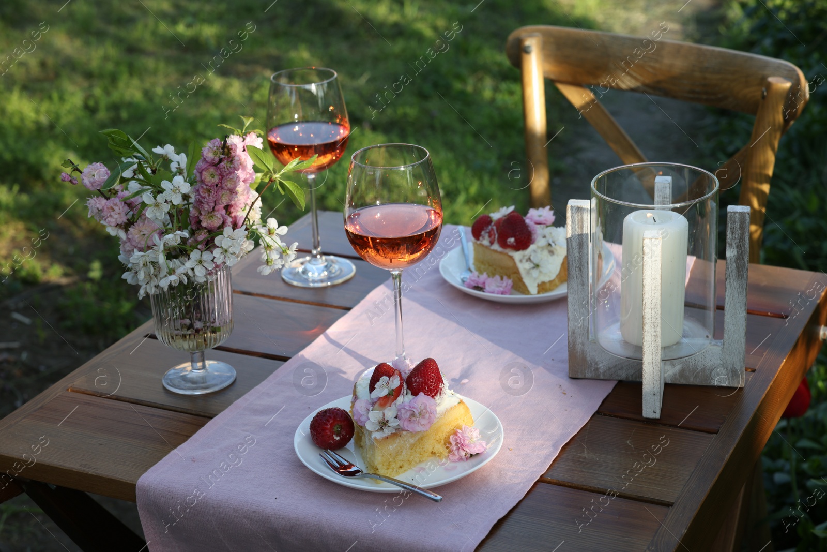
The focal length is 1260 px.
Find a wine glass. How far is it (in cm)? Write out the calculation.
Location: (394, 213)
Opposite edges: (391, 144), (402, 371)
Size in pixels = √((402 − 391)² + (371 − 144)²) = 227 px
Actual size ≈ 20.2 cm
Distance = focal length × actual size ÷ size in pixels = 1260 × 20.2 ÷ 227 = 112.1 cm
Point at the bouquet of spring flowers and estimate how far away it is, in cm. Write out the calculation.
Location: (187, 207)
Opposite edges: (60, 177), (304, 207)
Size in pixels = √((304 − 60)² + (207 − 177)²) = 246 px
Actual size ≈ 22.4 cm
Distance = focal length × actual size ÷ size in pixels = 1260 × 22.4 ÷ 246 = 114.7 cm
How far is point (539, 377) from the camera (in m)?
1.213
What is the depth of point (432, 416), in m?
1.057
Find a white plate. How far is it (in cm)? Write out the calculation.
Location: (410, 475)
Opposite edges: (300, 459), (501, 445)
Size in pixels = √((501 − 300)² + (459 − 445)²) = 201 px
Actual size ≈ 17.1 cm
Distance = focal length × actual size ÷ size in pixels = 1260 × 17.1 ÷ 201 = 107.2 cm
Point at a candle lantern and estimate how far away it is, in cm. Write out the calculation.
Location: (656, 282)
Opposite edges: (646, 163), (658, 416)
Size in pixels = √((658 − 646)² + (416 − 163)²) = 253 px
Actual size ≈ 23.5 cm
Distance = focal length × actual size ÷ size in pixels = 1260 × 23.5 ÷ 253 = 117.0 cm
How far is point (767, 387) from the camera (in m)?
1.191
